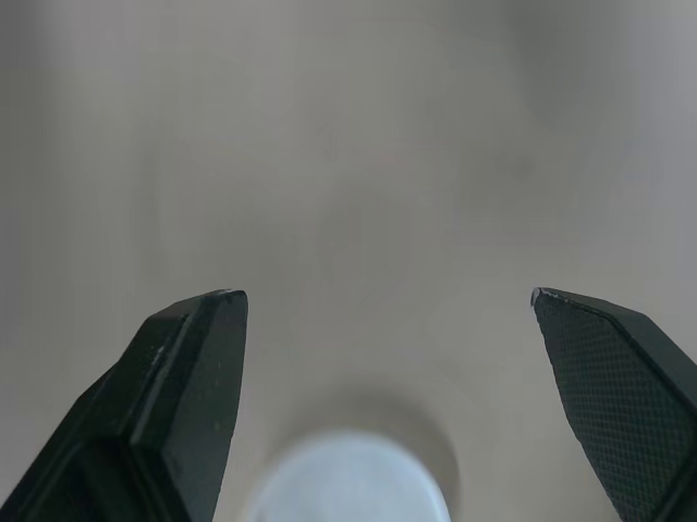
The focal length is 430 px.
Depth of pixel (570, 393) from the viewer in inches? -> Roughly 3.4 in.
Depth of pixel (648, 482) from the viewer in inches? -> Roughly 2.5 in.
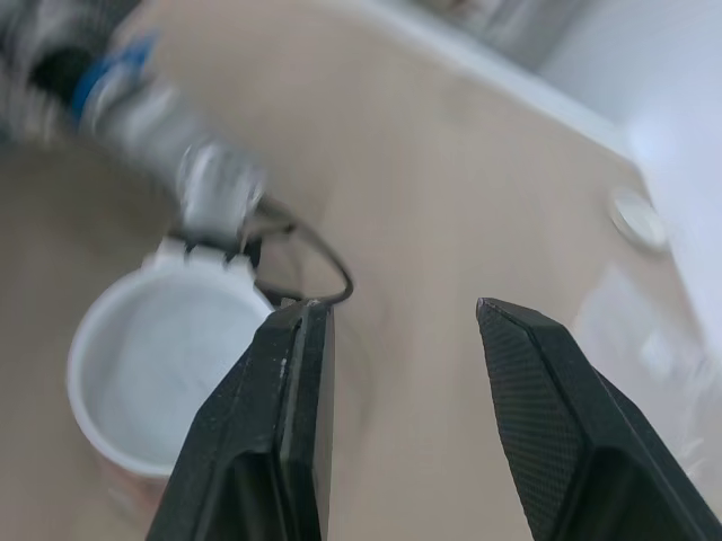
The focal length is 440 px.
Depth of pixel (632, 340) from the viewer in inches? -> Roughly 19.6 in.
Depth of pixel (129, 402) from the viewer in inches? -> Roughly 5.8 in.
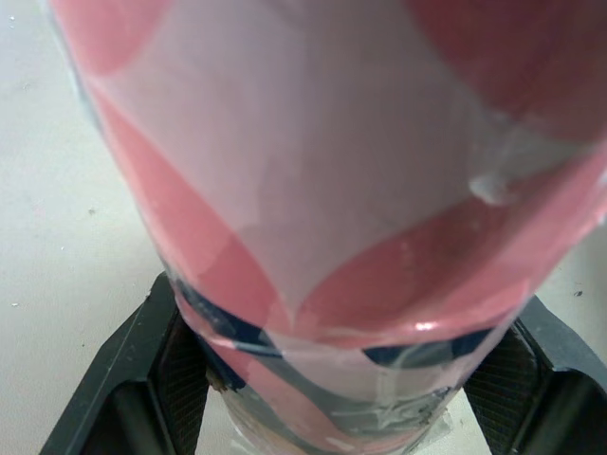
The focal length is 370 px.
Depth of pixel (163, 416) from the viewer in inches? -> Roughly 2.5 in.
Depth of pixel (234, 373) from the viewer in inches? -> Roughly 2.5 in.
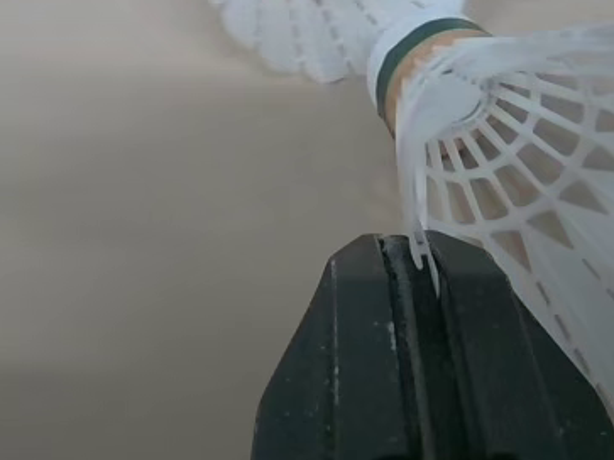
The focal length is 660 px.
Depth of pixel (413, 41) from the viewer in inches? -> Roughly 4.9 in.
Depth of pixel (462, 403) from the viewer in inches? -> Roughly 2.4 in.
